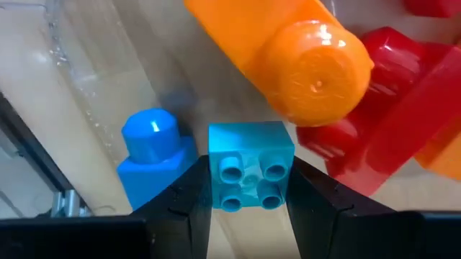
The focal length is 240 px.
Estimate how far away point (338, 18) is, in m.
0.102
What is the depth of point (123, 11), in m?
0.113
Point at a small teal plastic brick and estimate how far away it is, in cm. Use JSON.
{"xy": [250, 147], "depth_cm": 9.1}
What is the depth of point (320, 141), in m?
0.096
